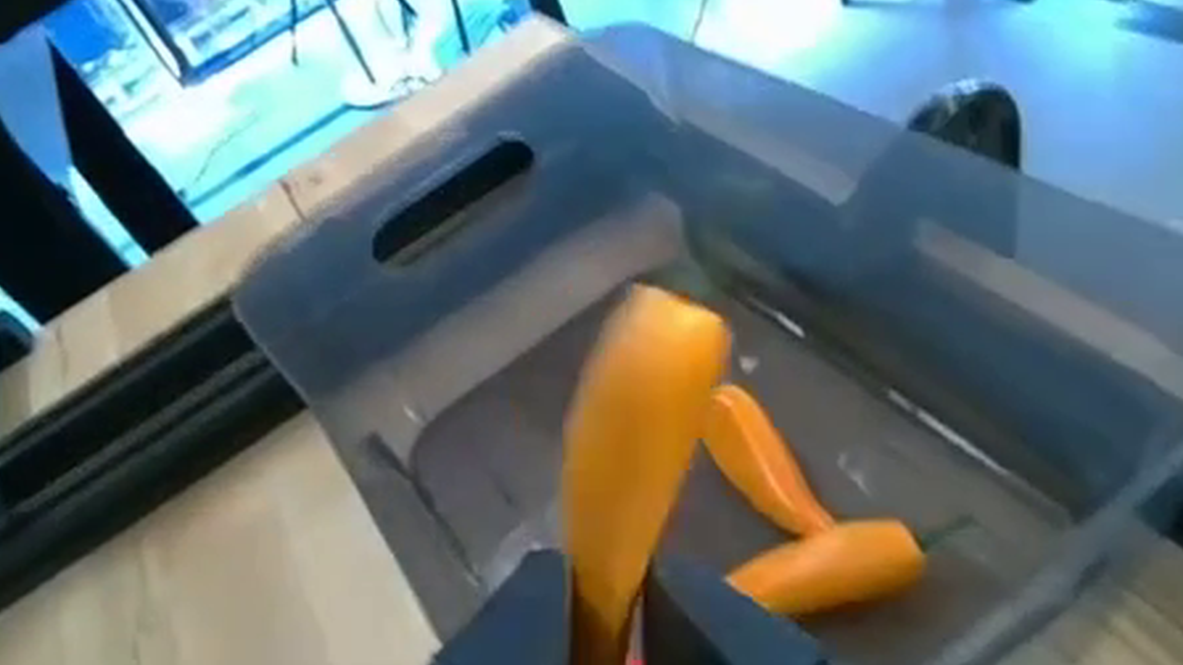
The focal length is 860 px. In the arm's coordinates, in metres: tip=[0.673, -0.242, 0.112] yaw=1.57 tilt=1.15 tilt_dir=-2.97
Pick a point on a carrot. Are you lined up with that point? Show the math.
Carrot: pixel (632, 465)
Where the gripper would land if lowered vertically: (620, 588)
Gap right in the picture ≈ 0.007 m
Gap up in the picture ≈ 0.001 m
Picture right, in the arm's axes = (cos(yaw), sin(yaw)) = (cos(1.57), sin(1.57)) = (0.001, 1.000)
Picture up, in the arm's axes = (-sin(yaw), cos(yaw)) = (-1.000, 0.001)
Move = gap right * picture right + gap up * picture up = 0.007 * (0.001, 1.000) + 0.001 * (-1.000, 0.001) = (-0.001, 0.007) m
New position = tip + move = (0.673, -0.242) + (-0.001, 0.007) = (0.672, -0.235) m
Distance to move = sqrt((-0.001)^2 + 0.007^2) = 0.007 m
Lined up (within 0.02 m)? 0.007 < 0.02, so yes
